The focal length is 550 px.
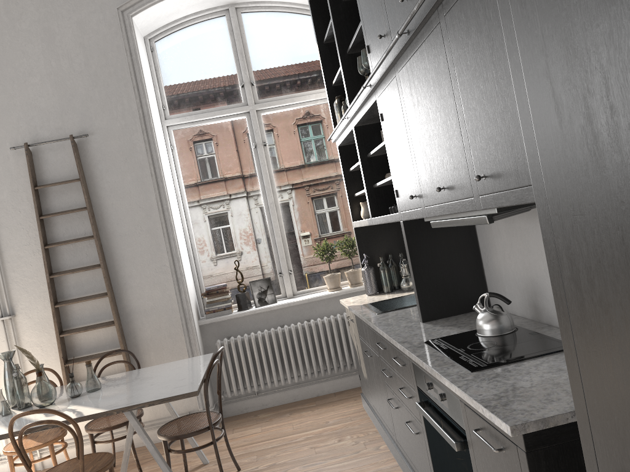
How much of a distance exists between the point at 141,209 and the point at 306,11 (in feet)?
8.42

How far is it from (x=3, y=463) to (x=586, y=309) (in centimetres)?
517

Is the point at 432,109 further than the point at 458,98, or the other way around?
the point at 432,109

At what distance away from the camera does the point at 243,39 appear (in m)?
5.40

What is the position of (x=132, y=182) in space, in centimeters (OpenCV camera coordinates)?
(-161, -52, 482)

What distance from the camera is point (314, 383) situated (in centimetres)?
525

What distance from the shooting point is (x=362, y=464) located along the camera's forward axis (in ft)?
11.8

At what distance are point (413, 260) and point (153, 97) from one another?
3.29 m

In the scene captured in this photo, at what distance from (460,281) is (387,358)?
62cm

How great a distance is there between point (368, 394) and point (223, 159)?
2.66m

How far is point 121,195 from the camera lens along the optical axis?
4812mm

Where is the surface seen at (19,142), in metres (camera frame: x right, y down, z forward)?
(-2.56, -0.85, 4.73)

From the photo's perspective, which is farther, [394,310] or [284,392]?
[284,392]

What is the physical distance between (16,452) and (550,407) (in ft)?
9.46

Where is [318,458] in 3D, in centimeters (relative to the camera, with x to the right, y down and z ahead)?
(2, 153, 383)

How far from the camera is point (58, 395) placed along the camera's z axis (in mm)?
3875

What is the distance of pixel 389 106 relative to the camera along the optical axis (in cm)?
283

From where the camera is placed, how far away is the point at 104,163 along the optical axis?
480 centimetres

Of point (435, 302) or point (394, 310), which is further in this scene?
point (394, 310)

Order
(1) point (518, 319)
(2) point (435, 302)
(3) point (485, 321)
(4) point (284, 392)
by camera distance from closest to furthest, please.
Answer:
(3) point (485, 321) → (1) point (518, 319) → (2) point (435, 302) → (4) point (284, 392)

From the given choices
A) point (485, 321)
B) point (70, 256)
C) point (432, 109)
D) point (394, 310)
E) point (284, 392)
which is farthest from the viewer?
point (284, 392)

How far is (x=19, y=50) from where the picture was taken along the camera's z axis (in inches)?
186

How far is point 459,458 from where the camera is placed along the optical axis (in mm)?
2140
